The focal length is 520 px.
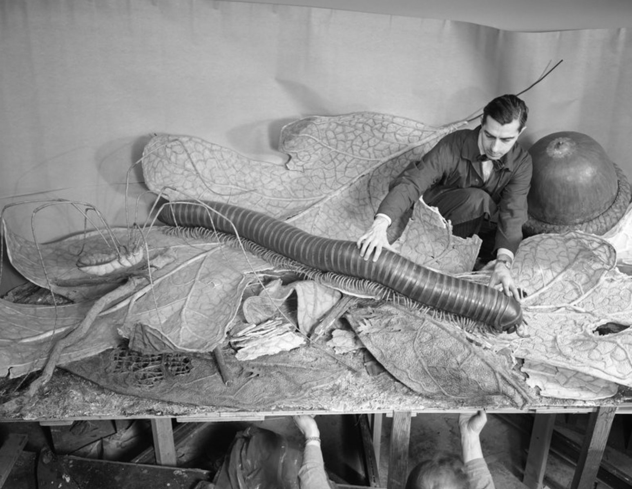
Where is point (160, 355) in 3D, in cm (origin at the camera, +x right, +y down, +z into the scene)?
(-70, 50, 238)

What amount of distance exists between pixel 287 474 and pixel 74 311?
4.28ft

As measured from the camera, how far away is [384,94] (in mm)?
3207

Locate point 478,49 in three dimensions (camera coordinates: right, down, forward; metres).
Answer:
(0.98, -1.17, 3.15)

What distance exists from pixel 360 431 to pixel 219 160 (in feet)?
6.35

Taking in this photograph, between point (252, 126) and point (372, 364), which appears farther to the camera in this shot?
point (252, 126)

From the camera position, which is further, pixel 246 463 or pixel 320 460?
pixel 246 463

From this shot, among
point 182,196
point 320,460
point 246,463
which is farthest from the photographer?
point 182,196

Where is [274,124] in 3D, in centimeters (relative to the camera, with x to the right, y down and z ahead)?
(-26, -74, 324)

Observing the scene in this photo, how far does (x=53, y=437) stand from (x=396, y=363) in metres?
2.24

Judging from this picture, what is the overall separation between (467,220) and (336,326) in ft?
3.25

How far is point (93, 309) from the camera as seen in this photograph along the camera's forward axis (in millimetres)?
2385

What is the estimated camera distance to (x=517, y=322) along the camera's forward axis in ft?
7.84

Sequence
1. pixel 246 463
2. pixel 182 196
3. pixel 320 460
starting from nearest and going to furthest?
pixel 320 460 → pixel 246 463 → pixel 182 196

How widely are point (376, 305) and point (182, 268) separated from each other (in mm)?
1007

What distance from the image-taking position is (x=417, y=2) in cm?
306

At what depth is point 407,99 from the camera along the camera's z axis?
323 cm

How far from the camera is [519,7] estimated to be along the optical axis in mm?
3104

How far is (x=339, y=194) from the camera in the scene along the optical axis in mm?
3094

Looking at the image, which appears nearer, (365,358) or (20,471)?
(365,358)

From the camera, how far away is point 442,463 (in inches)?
74.5

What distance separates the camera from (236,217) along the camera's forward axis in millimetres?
2914

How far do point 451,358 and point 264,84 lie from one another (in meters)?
1.93
